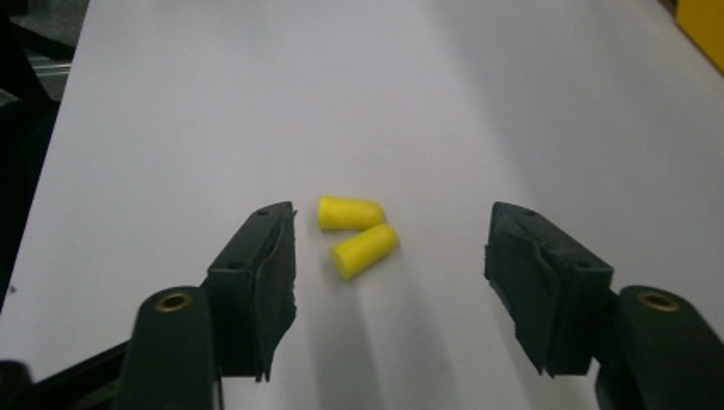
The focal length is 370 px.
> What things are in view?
Two yellow earplugs, a white table, dark gripper jaws, a yellow object at the edge
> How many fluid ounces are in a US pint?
There are 16 US fluid ounces in a US pint.
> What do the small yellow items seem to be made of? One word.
Foam
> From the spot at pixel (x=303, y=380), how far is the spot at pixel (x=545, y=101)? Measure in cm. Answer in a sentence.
The estimated distance from the spot at pixel (x=545, y=101) to the spot at pixel (x=303, y=380) is 16.5 centimeters.
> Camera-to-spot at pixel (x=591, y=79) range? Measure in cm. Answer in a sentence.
The photo places the spot at pixel (x=591, y=79) at a depth of 19.1 centimeters.
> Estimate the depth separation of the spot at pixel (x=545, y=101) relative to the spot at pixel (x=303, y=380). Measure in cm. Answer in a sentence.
Relative to the spot at pixel (x=303, y=380), the spot at pixel (x=545, y=101) is further back by 6.3 centimeters.
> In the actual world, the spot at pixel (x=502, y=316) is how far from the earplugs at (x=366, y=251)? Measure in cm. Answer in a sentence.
Measured point to point, the spot at pixel (x=502, y=316) and the earplugs at (x=366, y=251) are 5.3 centimeters apart.
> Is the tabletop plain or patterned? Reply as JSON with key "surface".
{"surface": "plain"}
